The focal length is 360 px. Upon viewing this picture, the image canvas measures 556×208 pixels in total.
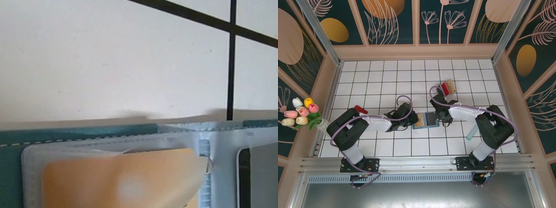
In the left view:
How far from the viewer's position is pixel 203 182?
0.13 metres

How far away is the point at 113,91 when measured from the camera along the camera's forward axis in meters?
0.11

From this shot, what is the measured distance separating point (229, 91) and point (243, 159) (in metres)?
0.03

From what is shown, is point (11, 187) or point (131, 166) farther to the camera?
point (131, 166)

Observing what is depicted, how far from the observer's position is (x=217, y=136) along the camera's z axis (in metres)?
0.13

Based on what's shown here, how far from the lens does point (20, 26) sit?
90mm

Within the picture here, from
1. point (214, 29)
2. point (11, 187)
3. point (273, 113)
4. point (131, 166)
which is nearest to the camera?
point (11, 187)

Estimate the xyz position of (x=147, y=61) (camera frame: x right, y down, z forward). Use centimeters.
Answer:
(0.2, -1.3, 11.7)

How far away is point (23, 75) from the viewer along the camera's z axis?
89 mm

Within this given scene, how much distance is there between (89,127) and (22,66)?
25 mm

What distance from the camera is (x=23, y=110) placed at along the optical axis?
0.290 feet

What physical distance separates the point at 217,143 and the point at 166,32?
0.04 meters

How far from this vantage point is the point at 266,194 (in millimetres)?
150

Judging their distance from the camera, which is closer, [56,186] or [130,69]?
[56,186]

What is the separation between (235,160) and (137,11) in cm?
6.7

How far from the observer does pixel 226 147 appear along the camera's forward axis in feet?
0.44

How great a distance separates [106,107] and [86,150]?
0.01 m

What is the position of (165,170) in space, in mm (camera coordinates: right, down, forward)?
(8, 21, 113)

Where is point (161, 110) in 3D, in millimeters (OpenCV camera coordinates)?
(7, 2, 120)

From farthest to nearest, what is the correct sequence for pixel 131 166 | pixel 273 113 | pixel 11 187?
pixel 273 113
pixel 131 166
pixel 11 187

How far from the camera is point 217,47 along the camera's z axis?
0.464 ft

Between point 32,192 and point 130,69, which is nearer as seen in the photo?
point 32,192
